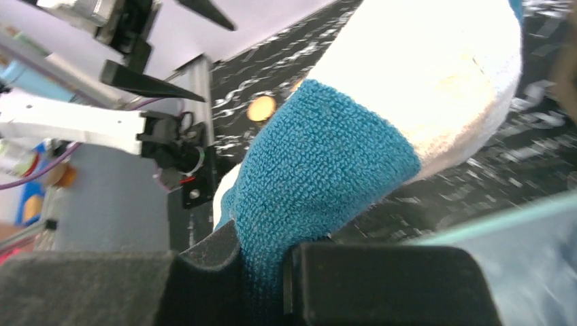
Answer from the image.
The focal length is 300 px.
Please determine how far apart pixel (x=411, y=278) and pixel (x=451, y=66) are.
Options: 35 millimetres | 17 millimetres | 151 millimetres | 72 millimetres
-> 72 millimetres
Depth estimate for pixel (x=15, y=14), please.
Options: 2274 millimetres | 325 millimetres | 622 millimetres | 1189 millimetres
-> 622 millimetres
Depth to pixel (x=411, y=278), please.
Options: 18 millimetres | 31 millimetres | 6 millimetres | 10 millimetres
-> 31 millimetres
